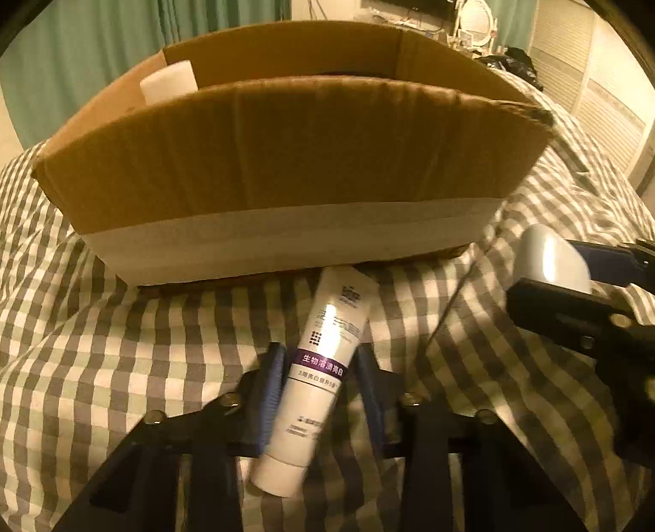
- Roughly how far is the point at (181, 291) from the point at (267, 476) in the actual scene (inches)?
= 4.2
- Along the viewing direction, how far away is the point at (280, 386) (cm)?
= 10.3
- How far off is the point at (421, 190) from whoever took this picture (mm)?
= 94
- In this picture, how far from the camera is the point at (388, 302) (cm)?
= 14.1
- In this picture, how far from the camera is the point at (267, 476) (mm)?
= 78
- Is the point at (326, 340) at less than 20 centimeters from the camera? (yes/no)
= yes
